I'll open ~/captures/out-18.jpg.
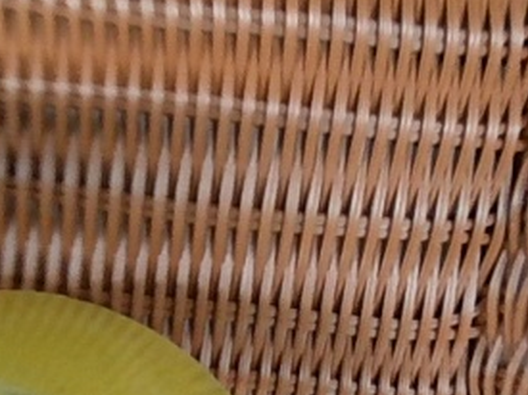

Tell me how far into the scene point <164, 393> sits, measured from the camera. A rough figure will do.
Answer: 12 cm
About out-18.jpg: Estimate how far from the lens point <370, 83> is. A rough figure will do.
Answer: 17 cm
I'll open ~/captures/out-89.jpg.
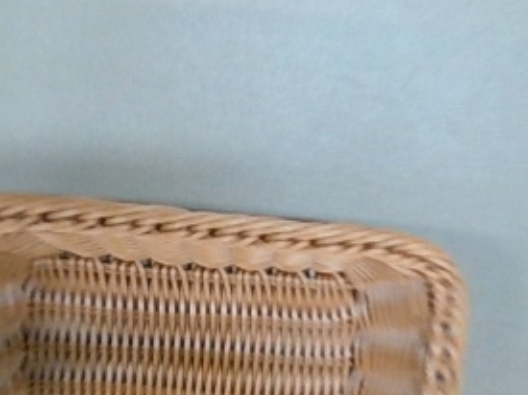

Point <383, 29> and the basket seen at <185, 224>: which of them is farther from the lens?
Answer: point <383, 29>
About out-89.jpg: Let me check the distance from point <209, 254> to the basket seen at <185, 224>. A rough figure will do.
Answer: 4 cm
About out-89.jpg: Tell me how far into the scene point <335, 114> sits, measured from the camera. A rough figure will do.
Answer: 37 cm
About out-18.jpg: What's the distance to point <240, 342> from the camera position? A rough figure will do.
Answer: 18 cm
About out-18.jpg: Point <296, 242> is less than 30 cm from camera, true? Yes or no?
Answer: yes
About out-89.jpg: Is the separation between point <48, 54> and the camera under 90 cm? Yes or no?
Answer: yes
